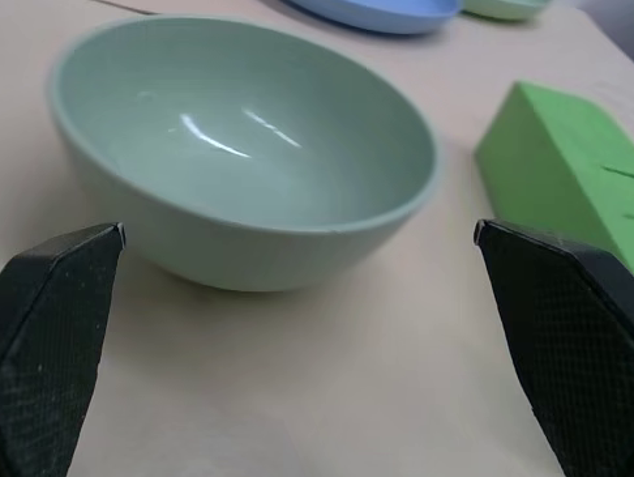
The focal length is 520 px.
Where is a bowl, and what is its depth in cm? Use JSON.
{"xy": [244, 152], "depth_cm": 23.5}
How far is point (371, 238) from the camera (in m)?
0.149
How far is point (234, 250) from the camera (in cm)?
13.6
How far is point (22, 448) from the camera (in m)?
0.062
